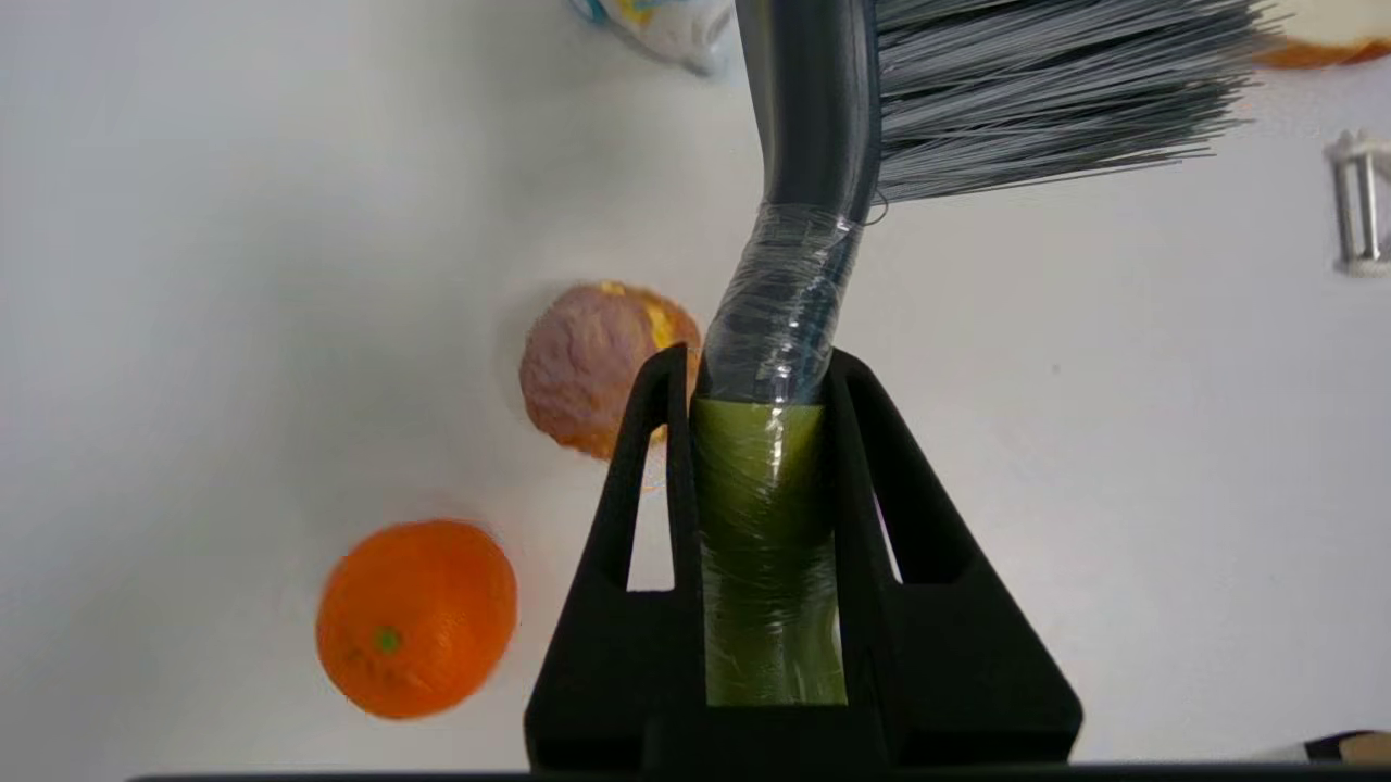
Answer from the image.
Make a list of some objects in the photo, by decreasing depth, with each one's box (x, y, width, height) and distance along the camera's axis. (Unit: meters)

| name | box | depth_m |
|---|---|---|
| brown round bread bun | [519, 281, 182, 178] | 0.267 |
| crumpled plastic wrapper | [691, 204, 171, 502] | 0.102 |

